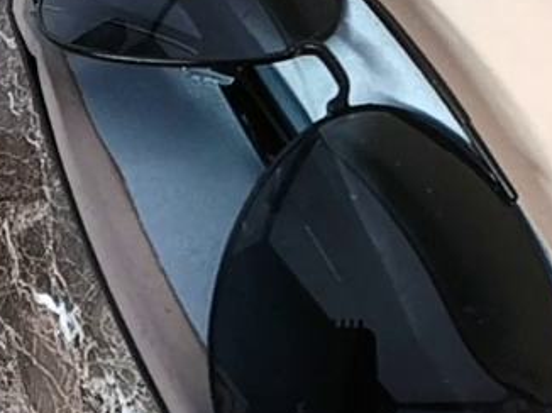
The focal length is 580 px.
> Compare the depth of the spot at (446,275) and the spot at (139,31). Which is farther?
spot at (139,31)
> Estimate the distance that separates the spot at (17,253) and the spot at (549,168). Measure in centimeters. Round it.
18
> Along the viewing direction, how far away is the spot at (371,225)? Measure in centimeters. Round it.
8
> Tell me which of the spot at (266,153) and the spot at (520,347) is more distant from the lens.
spot at (266,153)
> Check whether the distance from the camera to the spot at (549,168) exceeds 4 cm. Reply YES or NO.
YES
